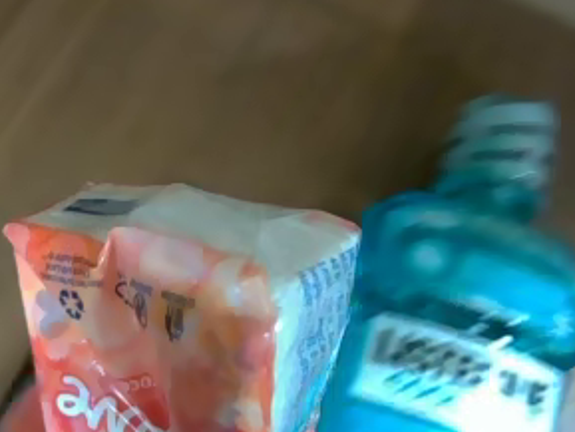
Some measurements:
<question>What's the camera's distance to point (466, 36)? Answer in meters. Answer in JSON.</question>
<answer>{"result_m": 0.254}</answer>
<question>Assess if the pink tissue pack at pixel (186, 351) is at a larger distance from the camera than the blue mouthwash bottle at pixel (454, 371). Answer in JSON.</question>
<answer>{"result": false}</answer>
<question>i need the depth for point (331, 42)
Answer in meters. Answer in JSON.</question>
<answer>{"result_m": 0.243}</answer>
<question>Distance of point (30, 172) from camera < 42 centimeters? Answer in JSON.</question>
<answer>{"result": true}</answer>
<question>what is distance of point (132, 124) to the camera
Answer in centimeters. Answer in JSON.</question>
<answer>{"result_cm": 21.9}</answer>
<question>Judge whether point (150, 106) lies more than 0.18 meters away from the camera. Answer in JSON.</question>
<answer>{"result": true}</answer>
